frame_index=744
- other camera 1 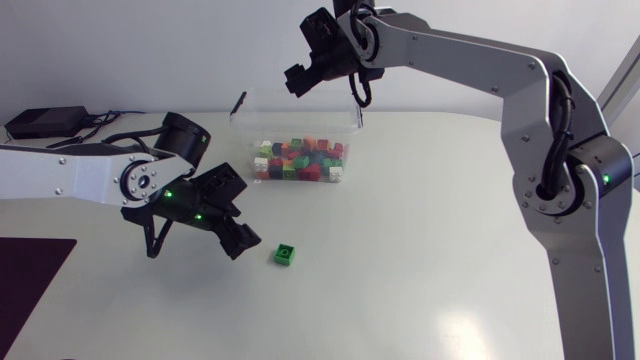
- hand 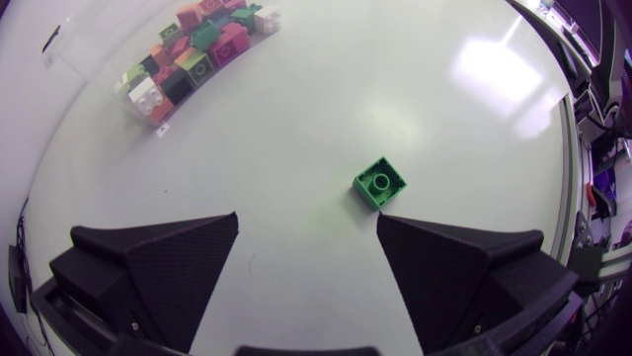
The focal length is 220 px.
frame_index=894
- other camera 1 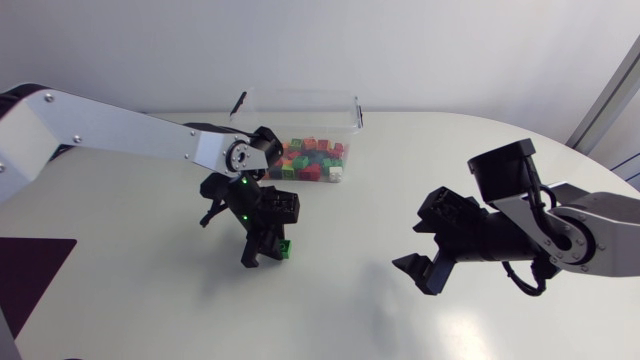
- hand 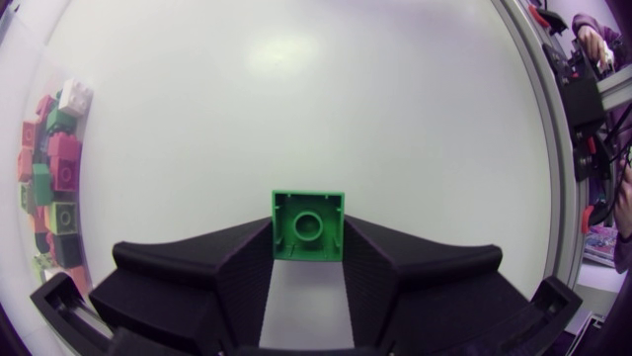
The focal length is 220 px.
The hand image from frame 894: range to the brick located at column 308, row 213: 9.9 centimetres
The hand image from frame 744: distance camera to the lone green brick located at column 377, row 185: 18.0 centimetres
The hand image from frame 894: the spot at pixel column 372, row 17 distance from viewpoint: 15.3 centimetres
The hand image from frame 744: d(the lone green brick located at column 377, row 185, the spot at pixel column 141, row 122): 29.7 centimetres
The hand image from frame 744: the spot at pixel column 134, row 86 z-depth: 18.4 centimetres
